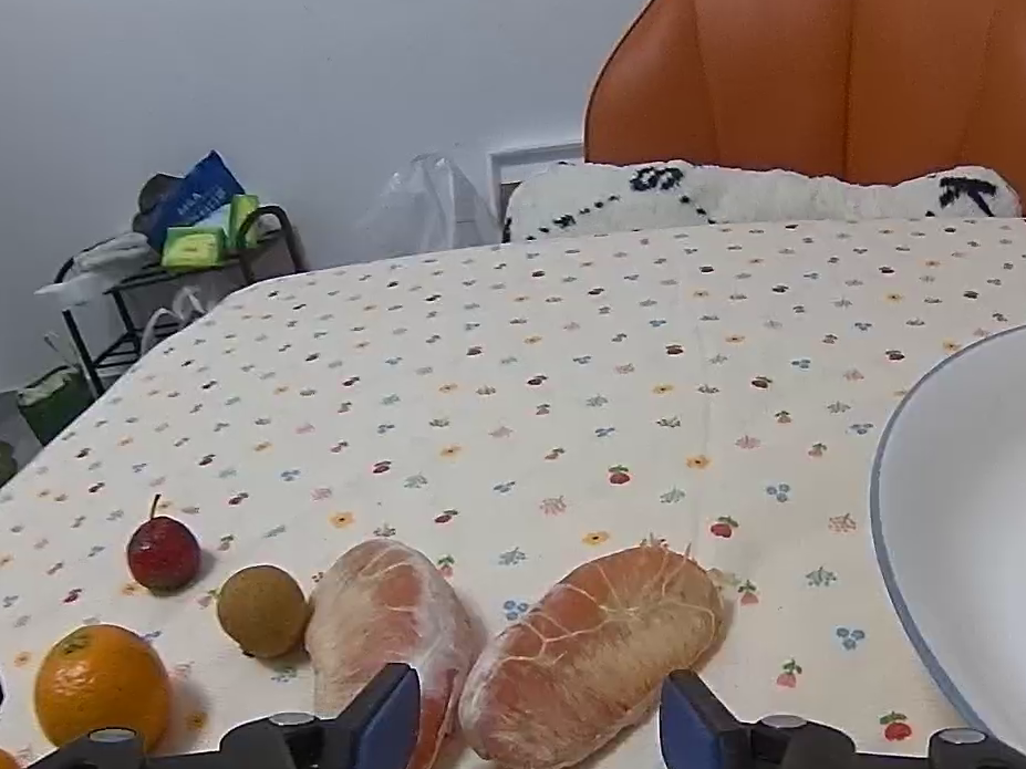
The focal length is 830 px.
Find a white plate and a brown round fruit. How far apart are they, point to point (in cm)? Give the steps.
White plate: at (1013, 465), depth ≈ 20.4 cm
Brown round fruit: at (262, 611), depth ≈ 21.7 cm
Difference across the image ≈ 21.2 cm
Depth difference = 21.7 - 20.4 = 1.3 cm
Distance = sqrt(difference across the image^2 + depth difference^2) = sqrt(21.2^2 + 1.3^2) = 21.2 cm
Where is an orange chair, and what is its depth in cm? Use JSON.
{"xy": [836, 78], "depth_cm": 66.8}
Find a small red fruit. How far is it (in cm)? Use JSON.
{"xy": [163, 553], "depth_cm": 25.4}
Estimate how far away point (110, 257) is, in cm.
171.3
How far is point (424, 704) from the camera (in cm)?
18.2
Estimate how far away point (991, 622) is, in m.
0.17
